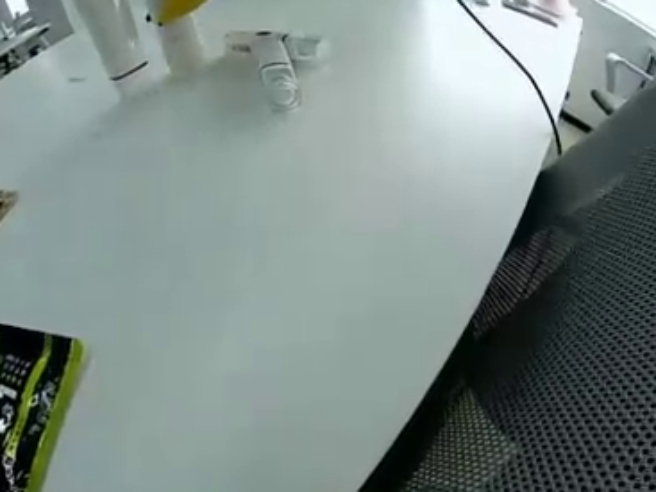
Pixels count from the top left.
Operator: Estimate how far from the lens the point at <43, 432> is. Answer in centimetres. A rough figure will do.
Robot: It's roughly 12 cm from the lens.
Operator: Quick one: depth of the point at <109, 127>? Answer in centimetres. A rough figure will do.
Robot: Approximately 31 cm.
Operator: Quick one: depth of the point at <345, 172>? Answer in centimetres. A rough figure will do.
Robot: 24 cm or so.
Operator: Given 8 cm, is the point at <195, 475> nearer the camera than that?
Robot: no
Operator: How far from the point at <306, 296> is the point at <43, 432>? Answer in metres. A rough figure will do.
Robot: About 0.15 m apart.
